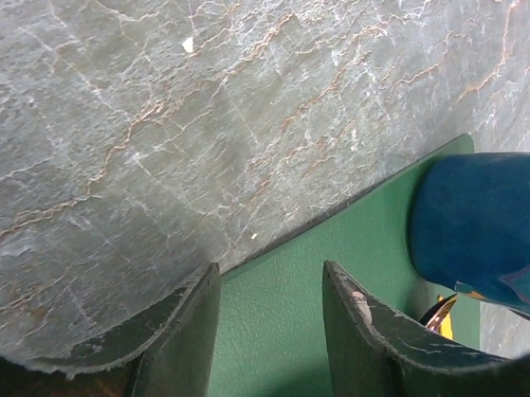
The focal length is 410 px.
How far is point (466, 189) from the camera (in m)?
0.217
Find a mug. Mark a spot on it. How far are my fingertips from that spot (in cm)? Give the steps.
Where the fingertips would meet: at (267, 270), depth: about 14.9 cm
Mug: at (516, 212), depth: about 19.6 cm
Ahead = object depth - fingertip depth = 19.6 - 14.9 = 4.7 cm
Right of the fingertips: about 11.9 cm
Down from the fingertips: about -2.2 cm
Total distance = sqrt(ahead^2 + right^2 + down^2) = sqrt(4.7^2 + 11.9^2 + (-2.2)^2) = 13.0 cm
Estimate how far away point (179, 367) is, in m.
0.088
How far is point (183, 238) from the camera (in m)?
0.142
